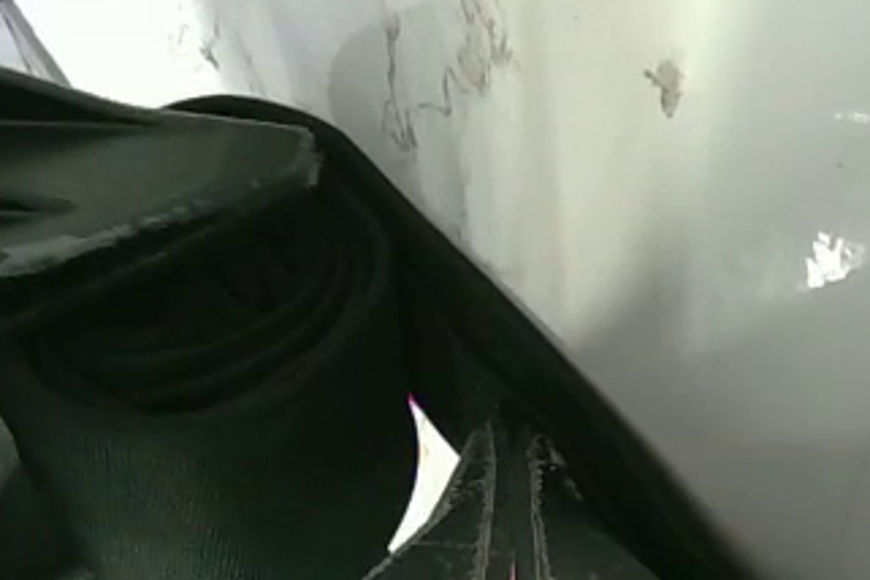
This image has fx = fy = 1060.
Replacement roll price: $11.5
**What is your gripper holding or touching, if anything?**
It seems to be touching or holding a dark, rolled-up strip of material.

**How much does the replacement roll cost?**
The replacement roll costs $11.5.

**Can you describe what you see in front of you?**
A dark, rolled-up strip of material with a textured surface fills much of the left side, with a dark band running diagonally down to the lower right. Worn, dark gripper parts show at the left and bottom edges. Behind them is a pale, glossy surface with dark marks and bright reflections.

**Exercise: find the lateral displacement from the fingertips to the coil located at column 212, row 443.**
3.9 cm left.

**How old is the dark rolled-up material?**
Can't tell from the photo.

